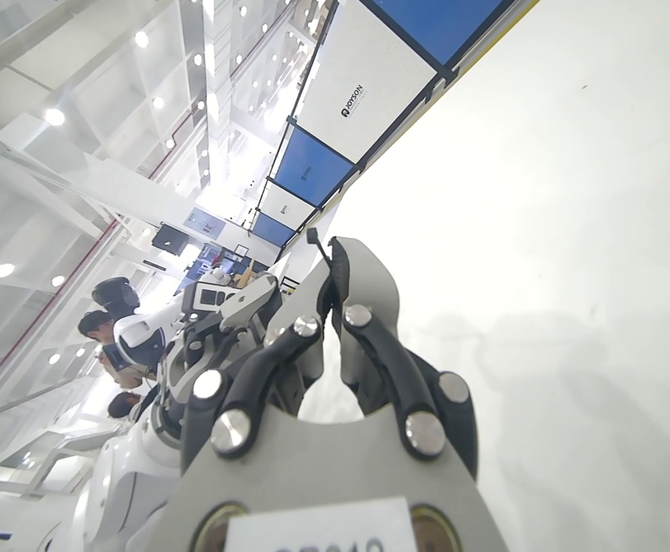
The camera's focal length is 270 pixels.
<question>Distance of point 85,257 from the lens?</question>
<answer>19.4 ft.</answer>
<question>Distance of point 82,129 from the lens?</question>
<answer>15.1 ft.</answer>
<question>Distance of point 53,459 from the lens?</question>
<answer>17.2 ft.</answer>
